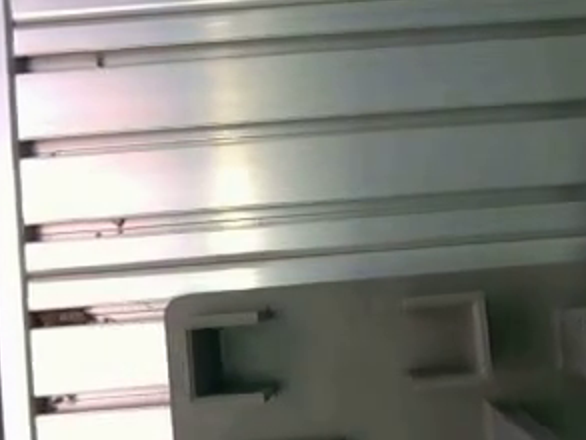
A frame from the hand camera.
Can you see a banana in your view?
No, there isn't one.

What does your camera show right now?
I see a shiny metal surface with long parallel grooves, and a grey plate with raised bracket-like shapes lying over its lower right part.

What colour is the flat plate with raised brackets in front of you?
The plate is grey.

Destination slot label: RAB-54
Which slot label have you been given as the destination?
RAB-54

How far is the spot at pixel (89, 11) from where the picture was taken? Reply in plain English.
38.6 centimeters from the camera.

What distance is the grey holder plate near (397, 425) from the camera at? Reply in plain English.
Its depth is about 35.2 centimeters.

